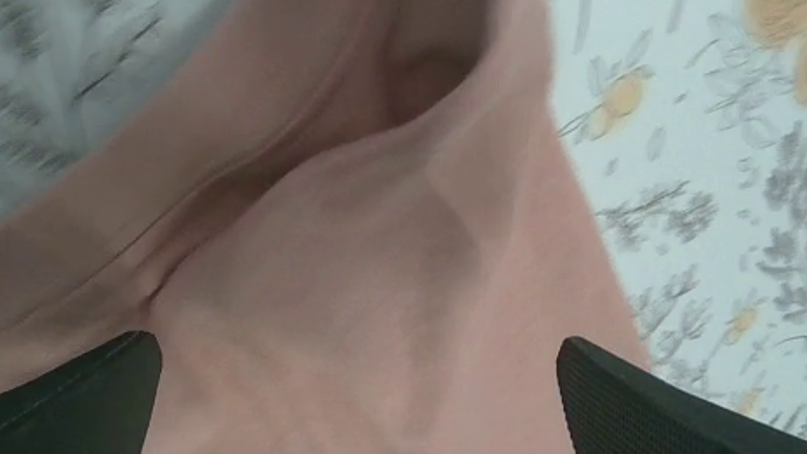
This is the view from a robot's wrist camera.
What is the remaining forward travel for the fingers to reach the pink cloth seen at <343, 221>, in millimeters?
28 millimeters.

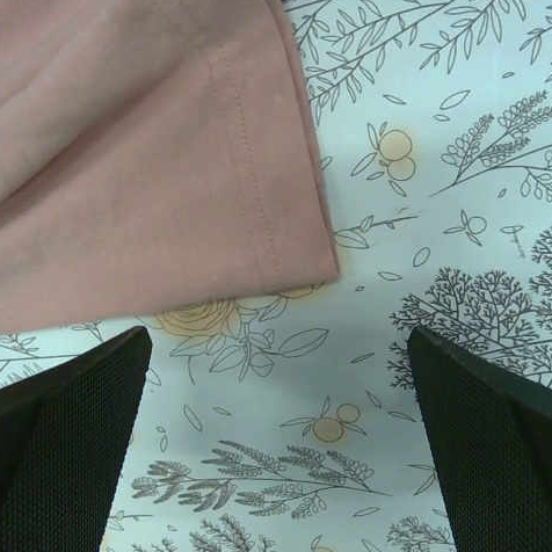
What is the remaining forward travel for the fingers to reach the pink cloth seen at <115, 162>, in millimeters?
58 millimeters.

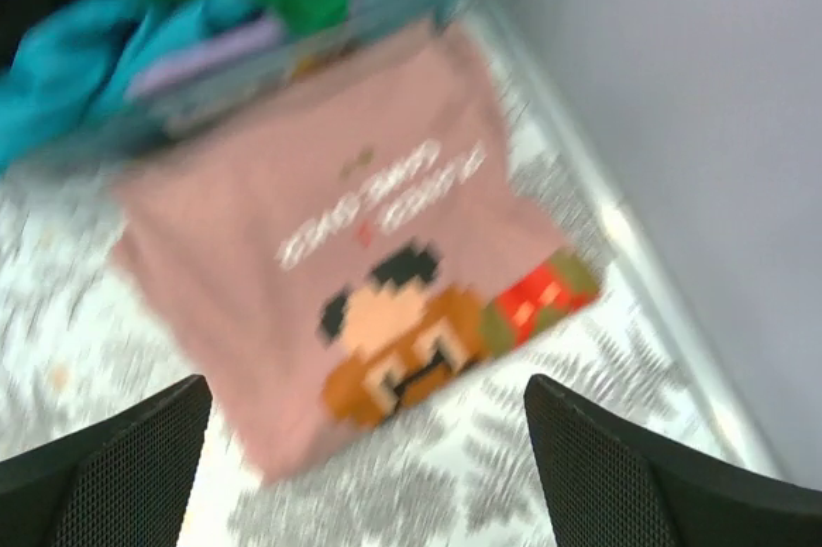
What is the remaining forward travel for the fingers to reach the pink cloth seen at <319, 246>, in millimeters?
165 millimeters.

